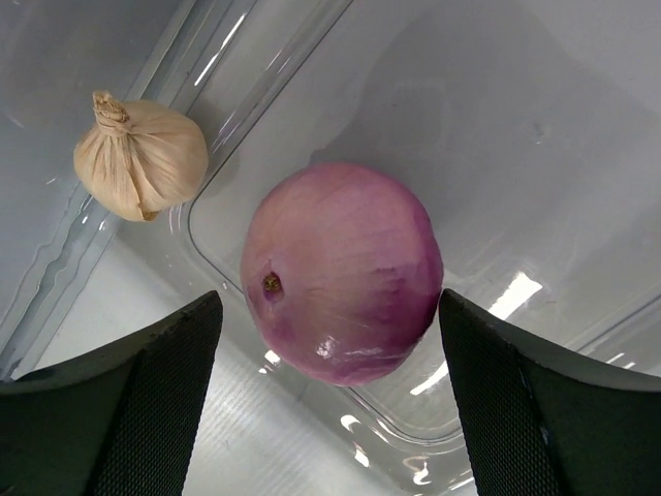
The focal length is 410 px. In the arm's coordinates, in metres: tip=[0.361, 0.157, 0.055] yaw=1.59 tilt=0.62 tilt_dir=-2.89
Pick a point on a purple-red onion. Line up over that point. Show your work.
Purple-red onion: at (341, 274)
Spot straight below the gripper: (325, 292)
Gap right in the picture ≈ 0.010 m
Gap up in the picture ≈ 0.018 m
Picture right, in the arm's axes = (cos(yaw), sin(yaw)) = (cos(1.59), sin(1.59)) = (-0.019, 1.000)
Picture up, in the arm's axes = (-sin(yaw), cos(yaw)) = (-1.000, -0.019)
Move = gap right × picture right + gap up × picture up = 0.010 × (-0.019, 1.000) + 0.018 × (-1.000, -0.019) = (-0.018, 0.010) m
New position = tip + move = (0.361, 0.157) + (-0.018, 0.010) = (0.343, 0.167) m
Distance to move = √((-0.018)² + 0.010²) = 0.021 m
Lined up before the move (within 0.02 m)? 0.021 ≥ 0.02, so no
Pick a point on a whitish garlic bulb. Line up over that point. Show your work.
Whitish garlic bulb: at (139, 155)
Spot straight below the gripper: (325, 292)
Gap right in the picture ≈ -0.065 m
Gap up in the picture ≈ 0.049 m
Picture right, in the arm's axes = (cos(yaw), sin(yaw)) = (cos(1.59), sin(1.59)) = (-0.019, 1.000)
Picture up, in the arm's axes = (-sin(yaw), cos(yaw)) = (-1.000, -0.019)
Move = gap right × picture right + gap up × picture up = -0.065 × (-0.019, 1.000) + 0.049 × (-1.000, -0.019) = (-0.048, -0.066) m
New position = tip + move = (0.361, 0.157) + (-0.048, -0.066) = (0.313, 0.091) m
Distance to move = √((-0.048)² + (-0.066)²) = 0.082 m
Lined up before the move (within 0.02 m)? 0.082 ≥ 0.02, so no
